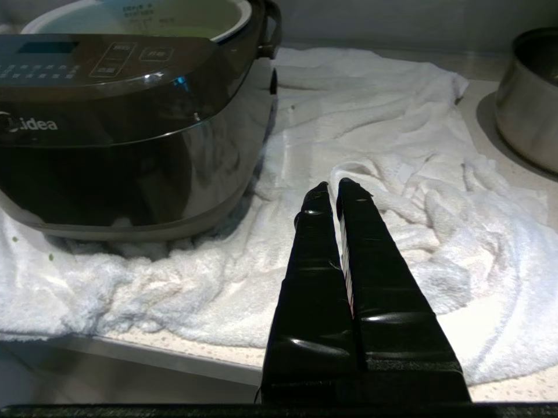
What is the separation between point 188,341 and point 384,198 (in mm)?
241

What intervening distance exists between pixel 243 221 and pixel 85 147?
181mm

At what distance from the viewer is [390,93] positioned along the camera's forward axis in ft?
1.85

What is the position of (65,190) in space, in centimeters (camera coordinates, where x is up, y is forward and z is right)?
(1.5, 30.0, -16.4)

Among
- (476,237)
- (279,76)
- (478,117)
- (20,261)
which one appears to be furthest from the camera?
(279,76)

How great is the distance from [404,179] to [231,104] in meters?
0.22

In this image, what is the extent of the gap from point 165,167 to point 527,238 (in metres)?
0.34

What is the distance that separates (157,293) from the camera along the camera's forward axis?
1.125ft

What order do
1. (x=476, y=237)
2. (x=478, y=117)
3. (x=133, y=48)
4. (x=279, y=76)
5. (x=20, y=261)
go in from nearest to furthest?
(x=133, y=48), (x=476, y=237), (x=20, y=261), (x=478, y=117), (x=279, y=76)

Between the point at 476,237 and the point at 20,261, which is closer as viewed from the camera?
the point at 476,237

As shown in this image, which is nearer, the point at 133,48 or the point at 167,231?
the point at 133,48

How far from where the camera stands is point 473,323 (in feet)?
0.95

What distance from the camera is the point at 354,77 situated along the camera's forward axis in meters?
0.61

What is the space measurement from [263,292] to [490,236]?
21.6cm

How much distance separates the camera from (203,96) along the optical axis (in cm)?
27.6

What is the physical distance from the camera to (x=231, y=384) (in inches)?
13.03

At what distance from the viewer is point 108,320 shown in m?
0.34

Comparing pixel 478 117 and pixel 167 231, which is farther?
pixel 478 117

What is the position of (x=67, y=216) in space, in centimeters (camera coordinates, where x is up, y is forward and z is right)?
(-0.6, 32.7, -17.8)

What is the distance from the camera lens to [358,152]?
47.8cm

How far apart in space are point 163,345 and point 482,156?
1.417 feet

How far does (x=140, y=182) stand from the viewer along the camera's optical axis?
0.29m

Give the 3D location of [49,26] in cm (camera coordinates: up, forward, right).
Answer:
(19.7, 42.0, -24.6)
